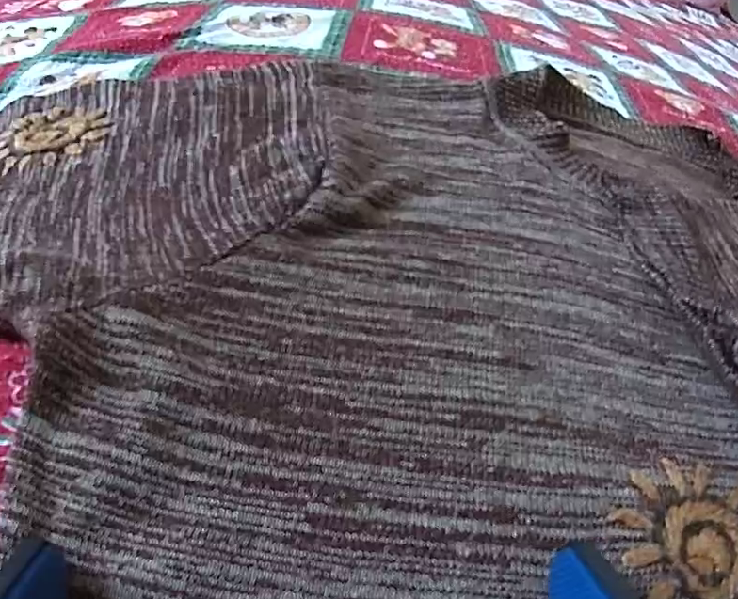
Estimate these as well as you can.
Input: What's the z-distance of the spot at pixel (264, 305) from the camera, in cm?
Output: 15.3
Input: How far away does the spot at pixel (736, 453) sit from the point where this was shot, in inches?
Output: 5.5
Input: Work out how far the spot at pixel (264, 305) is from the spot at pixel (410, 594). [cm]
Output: 8.5
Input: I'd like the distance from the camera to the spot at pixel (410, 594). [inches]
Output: 4.0
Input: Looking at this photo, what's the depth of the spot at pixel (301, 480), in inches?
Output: 4.6
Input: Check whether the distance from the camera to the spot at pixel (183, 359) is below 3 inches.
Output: No
